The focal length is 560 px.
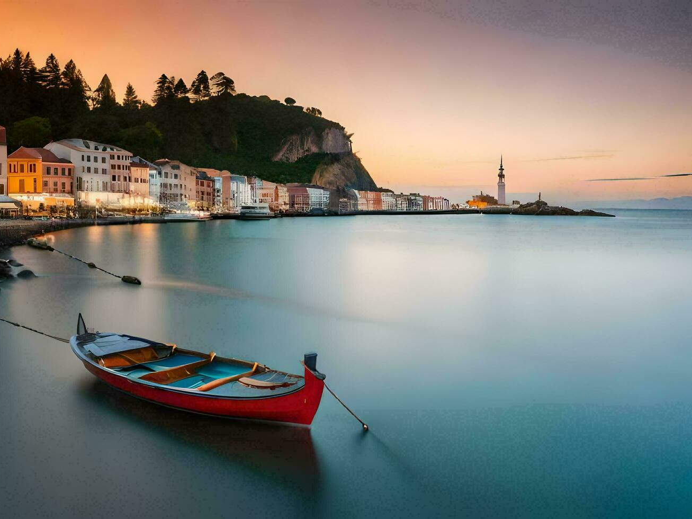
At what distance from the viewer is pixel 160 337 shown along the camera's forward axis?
15673mm

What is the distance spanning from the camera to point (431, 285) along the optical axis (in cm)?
3012

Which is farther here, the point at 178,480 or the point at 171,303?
the point at 171,303

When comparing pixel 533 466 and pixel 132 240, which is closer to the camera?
pixel 533 466

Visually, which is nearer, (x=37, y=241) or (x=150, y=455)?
(x=150, y=455)

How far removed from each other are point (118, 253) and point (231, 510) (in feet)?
111

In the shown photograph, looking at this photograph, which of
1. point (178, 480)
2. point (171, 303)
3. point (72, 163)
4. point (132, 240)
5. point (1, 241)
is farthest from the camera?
point (72, 163)

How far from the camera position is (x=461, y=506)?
7345 mm

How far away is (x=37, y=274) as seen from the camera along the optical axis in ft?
84.5

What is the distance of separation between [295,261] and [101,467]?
32506 millimetres

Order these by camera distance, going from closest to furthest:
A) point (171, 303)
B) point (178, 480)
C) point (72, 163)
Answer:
point (178, 480) → point (171, 303) → point (72, 163)

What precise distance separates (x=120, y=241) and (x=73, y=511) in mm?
42613

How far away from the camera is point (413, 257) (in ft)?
153

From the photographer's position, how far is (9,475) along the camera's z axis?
25.2ft

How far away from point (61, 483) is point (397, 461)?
4661 millimetres

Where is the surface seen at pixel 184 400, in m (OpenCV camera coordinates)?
(-2.54, 2.22, 8.81)

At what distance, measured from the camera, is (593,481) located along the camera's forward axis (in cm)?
813

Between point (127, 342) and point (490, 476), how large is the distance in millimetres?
6904

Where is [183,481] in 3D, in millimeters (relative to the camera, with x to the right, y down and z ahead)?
(-2188, 2981, 7531)

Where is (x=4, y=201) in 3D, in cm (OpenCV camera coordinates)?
(-3008, -510, 4887)

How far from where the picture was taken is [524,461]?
859 centimetres

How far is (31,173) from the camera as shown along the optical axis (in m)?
62.1

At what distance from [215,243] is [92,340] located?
1592 inches
